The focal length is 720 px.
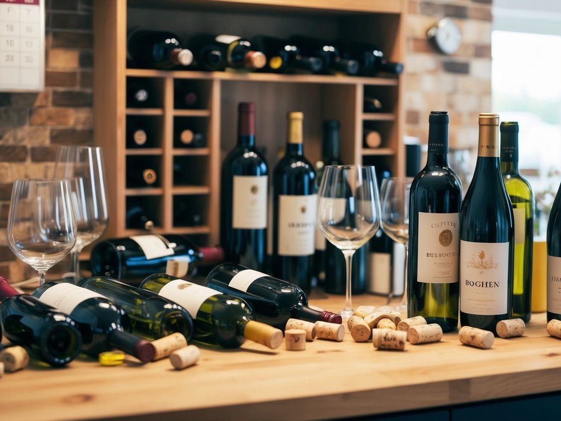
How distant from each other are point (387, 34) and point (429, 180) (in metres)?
0.81

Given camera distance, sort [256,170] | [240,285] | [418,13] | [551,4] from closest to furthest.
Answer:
[240,285] → [256,170] → [418,13] → [551,4]

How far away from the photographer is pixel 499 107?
3498mm

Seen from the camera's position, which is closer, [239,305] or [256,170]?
[239,305]

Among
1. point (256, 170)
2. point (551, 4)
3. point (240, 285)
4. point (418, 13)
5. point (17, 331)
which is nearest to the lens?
point (17, 331)

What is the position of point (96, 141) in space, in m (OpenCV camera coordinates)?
(-0.47, -0.18, 1.84)

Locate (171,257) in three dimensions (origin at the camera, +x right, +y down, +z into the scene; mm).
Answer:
(-240, 104, 1578)

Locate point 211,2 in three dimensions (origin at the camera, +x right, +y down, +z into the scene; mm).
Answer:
(-163, -490, 1692)

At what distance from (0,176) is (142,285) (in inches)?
30.1

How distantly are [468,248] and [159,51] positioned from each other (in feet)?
2.89

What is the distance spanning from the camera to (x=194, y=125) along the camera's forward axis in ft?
5.94

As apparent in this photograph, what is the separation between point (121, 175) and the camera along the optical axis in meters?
1.63

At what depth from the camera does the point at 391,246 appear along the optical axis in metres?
1.63

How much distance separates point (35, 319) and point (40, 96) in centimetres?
100

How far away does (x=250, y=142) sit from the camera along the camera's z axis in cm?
164

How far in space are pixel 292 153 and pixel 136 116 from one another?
434mm

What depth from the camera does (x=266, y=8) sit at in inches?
69.6

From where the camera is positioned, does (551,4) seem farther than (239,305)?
Yes

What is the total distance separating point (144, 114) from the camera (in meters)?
1.69

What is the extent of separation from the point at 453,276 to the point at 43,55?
1139 millimetres

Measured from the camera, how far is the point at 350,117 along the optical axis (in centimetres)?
186

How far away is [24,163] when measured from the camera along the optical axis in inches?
71.0
